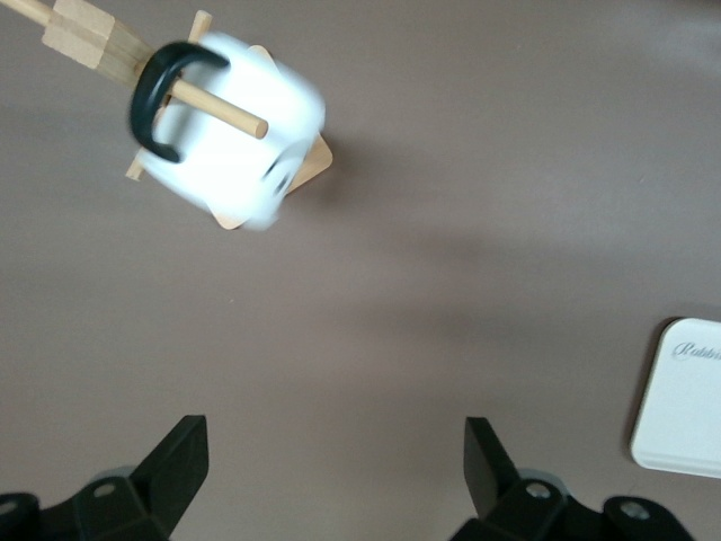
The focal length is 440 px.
end effector lateral offset to the handle at x=163, y=67: left by 3 in
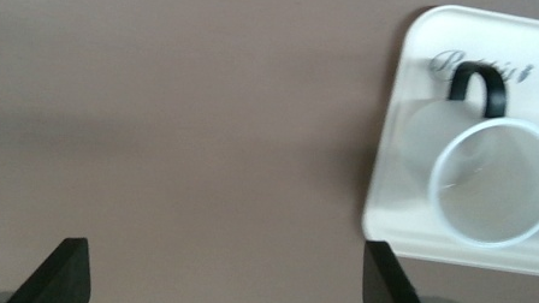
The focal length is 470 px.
end effector lateral offset to the cup at x=493, y=168: right by 8 in
